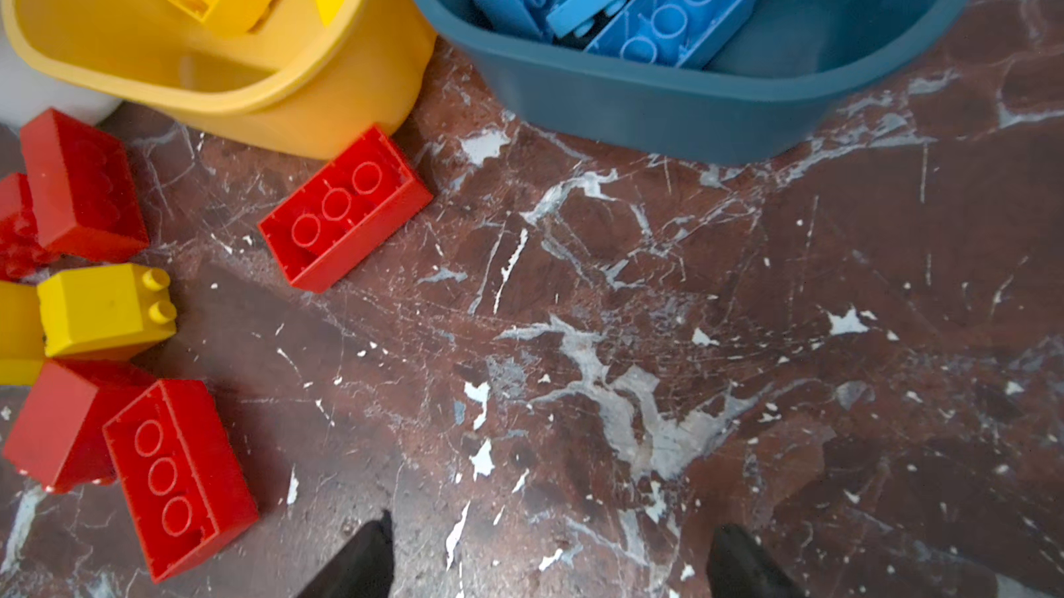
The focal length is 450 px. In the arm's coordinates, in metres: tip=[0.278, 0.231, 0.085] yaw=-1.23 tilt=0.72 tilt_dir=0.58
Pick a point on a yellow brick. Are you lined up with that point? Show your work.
Yellow brick: pixel (108, 313)
Going straight down, the gripper lands at: (581, 479)
Offset right in the image ≈ -0.200 m
Offset up in the image ≈ 0.062 m
Image right, in the arm's axes = (cos(yaw), sin(yaw)) = (cos(-1.23), sin(-1.23)) = (0.334, -0.942)
Image up, in the arm's axes = (-sin(yaw), cos(yaw)) = (0.942, 0.334)
Move = offset right × image right + offset up × image up = -0.200 × (0.334, -0.942) + 0.062 × (0.942, 0.334) = (-0.008, 0.209) m
Target = tip + move = (0.278, 0.231) + (-0.008, 0.209) = (0.270, 0.440) m
Length of the move = √((-0.008)² + 0.209²) = 0.209 m
Lined up (within 0.02 m)? 0.209 ≥ 0.02, so no
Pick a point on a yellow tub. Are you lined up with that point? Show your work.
Yellow tub: pixel (290, 87)
Going straight down, the gripper lands at: (581, 479)
Offset right in the image ≈ -0.080 m
Offset up in the image ≈ 0.118 m
Image right, in the arm's axes = (cos(yaw), sin(yaw)) = (cos(-1.23), sin(-1.23)) = (0.334, -0.942)
Image up, in the arm's axes = (-sin(yaw), cos(yaw)) = (0.942, 0.334)
Move = offset right × image right + offset up × image up = -0.080 × (0.334, -0.942) + 0.118 × (0.942, 0.334) = (0.084, 0.115) m
Target = tip + move = (0.278, 0.231) + (0.084, 0.115) = (0.362, 0.346) m
Length of the move = √(0.084² + 0.115²) = 0.142 m
Lined up (within 0.02 m)? 0.142 ≥ 0.02, so no
